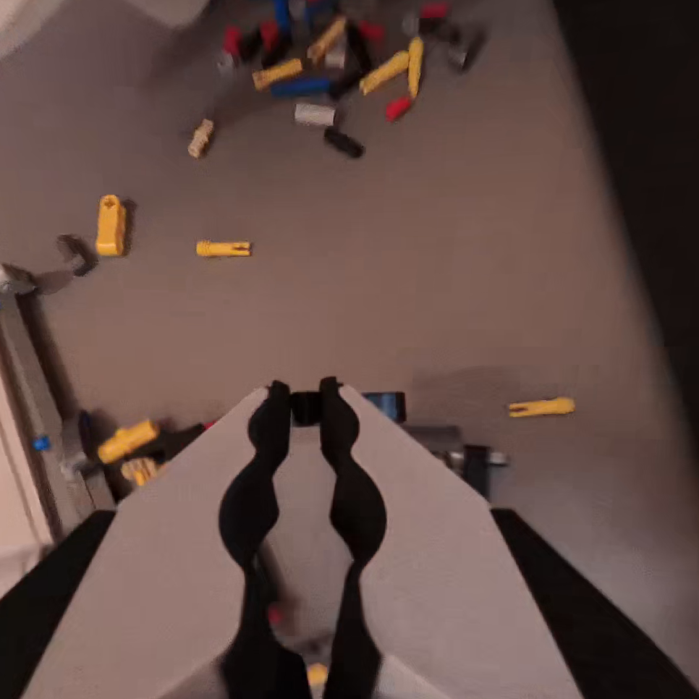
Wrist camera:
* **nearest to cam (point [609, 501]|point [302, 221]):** point [609, 501]
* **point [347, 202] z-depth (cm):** 25
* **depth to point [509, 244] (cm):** 24
